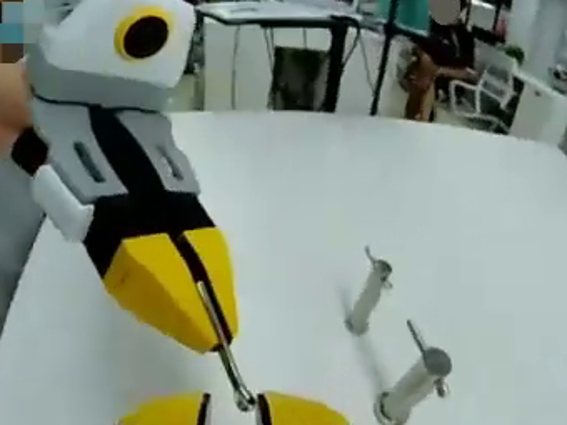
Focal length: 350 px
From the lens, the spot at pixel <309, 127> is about 0.548 m away.
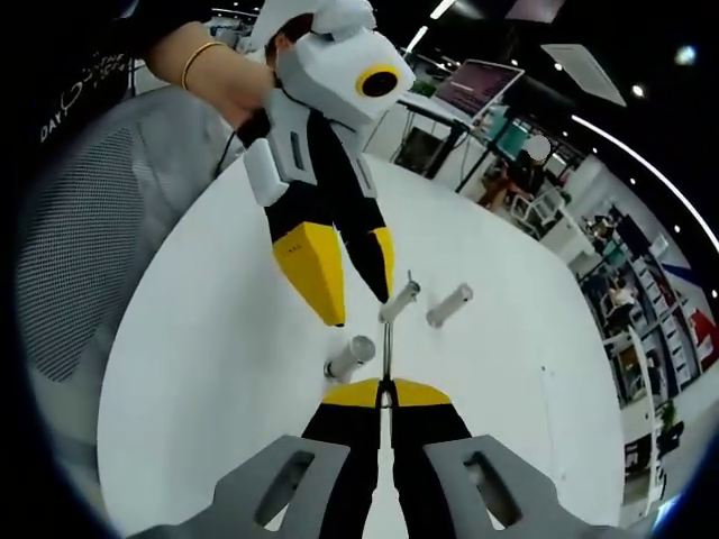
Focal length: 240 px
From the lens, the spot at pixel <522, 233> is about 0.687 m away.
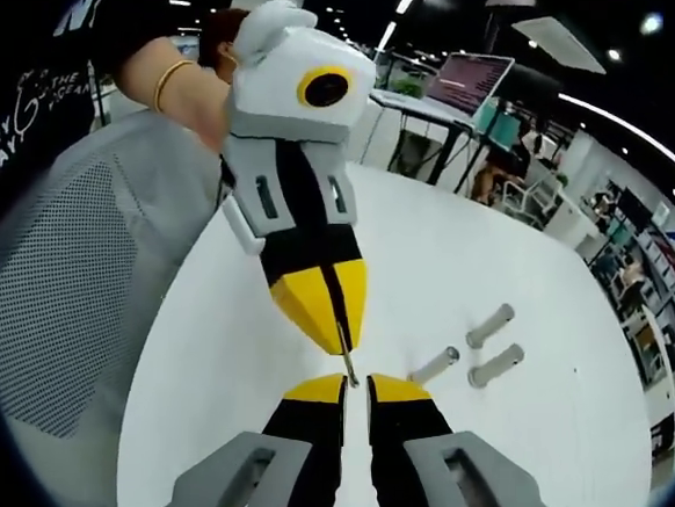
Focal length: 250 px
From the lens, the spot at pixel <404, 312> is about 0.254 m away.
